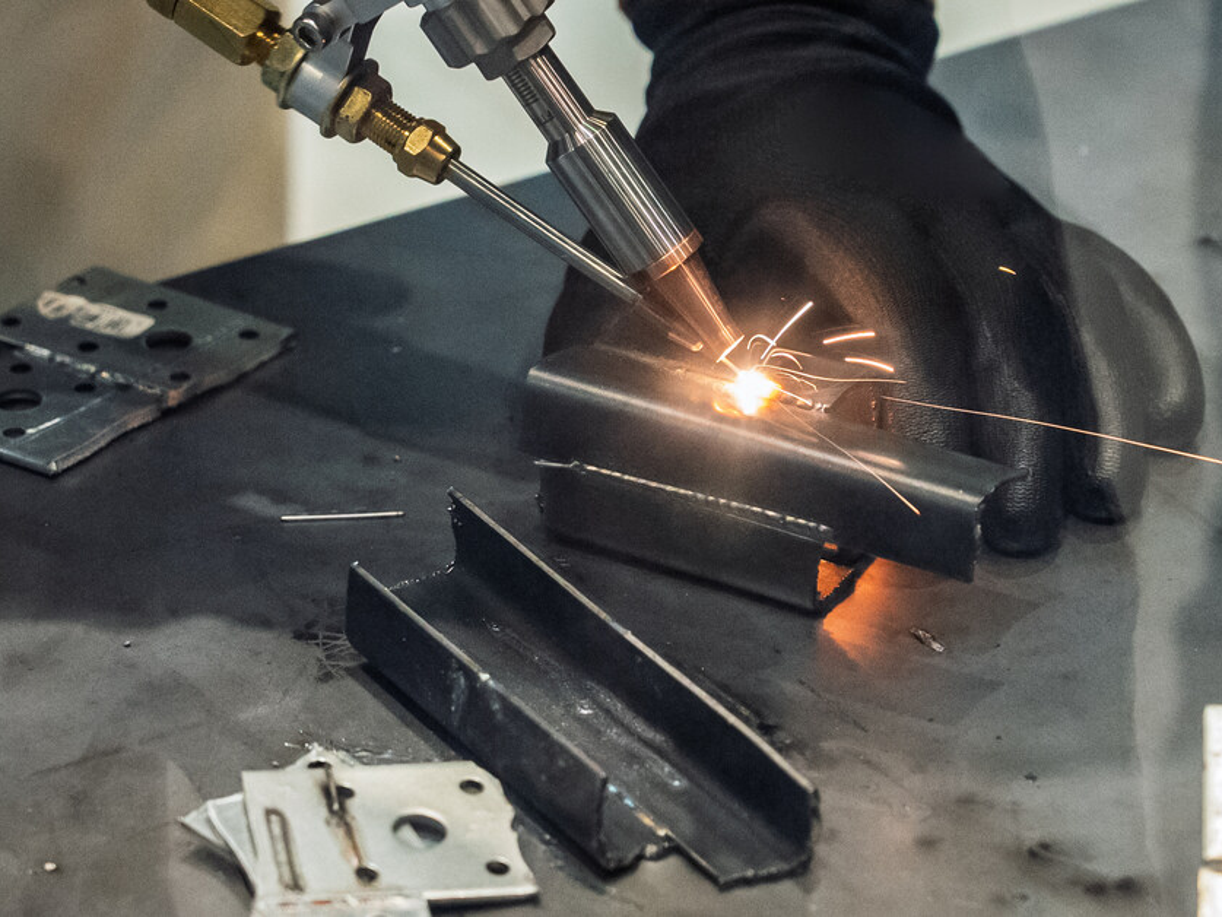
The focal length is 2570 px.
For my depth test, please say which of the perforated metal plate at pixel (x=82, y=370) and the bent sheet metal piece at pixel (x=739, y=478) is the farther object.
the perforated metal plate

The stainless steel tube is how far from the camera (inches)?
27.6 inches

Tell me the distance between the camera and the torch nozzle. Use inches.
27.5 inches

